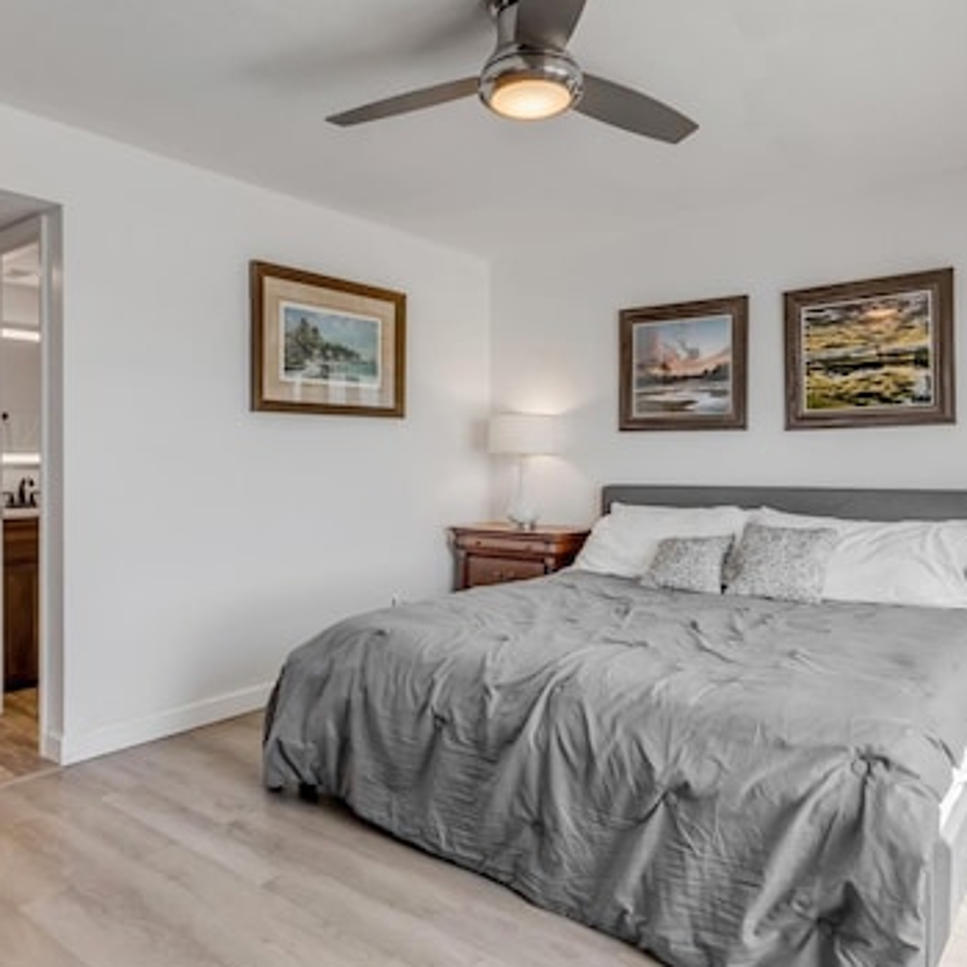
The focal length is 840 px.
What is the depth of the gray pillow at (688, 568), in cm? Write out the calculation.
Edges: (648, 565), (726, 565)
Actual span ≈ 33.9 cm
Span in the image = 726 − 648 = 78 px
Distance from the camera = focal length × actual span ÷ span in the image = 840 × 33.9 ÷ 78 = 365.1 cm
